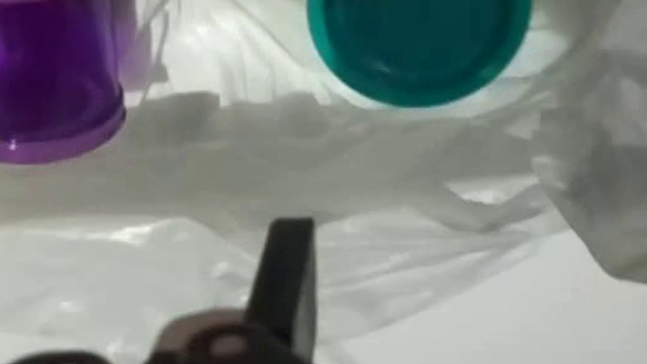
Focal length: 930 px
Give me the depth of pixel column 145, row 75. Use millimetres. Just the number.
273
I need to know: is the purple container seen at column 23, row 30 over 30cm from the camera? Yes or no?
no
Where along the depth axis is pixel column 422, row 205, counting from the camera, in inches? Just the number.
9.4
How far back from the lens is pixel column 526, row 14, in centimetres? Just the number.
20.3
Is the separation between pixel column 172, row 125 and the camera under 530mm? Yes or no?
yes
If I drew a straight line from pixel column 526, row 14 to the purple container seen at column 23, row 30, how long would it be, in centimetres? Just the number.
11.9
